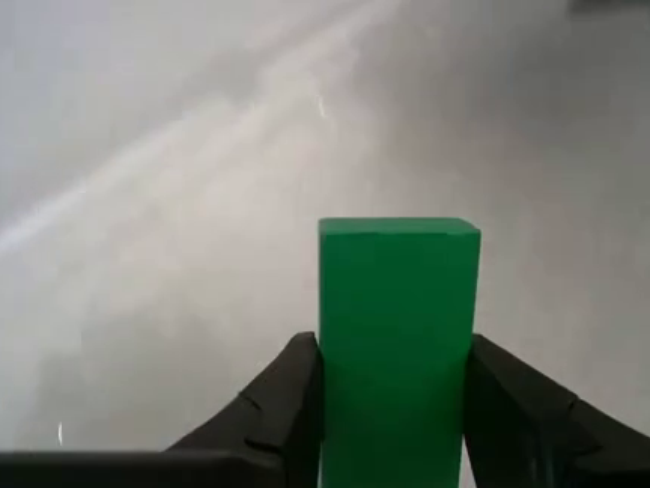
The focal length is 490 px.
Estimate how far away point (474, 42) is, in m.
0.348
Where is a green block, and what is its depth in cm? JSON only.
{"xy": [397, 262], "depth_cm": 8.7}
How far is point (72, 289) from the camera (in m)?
0.231
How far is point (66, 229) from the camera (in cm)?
23.3
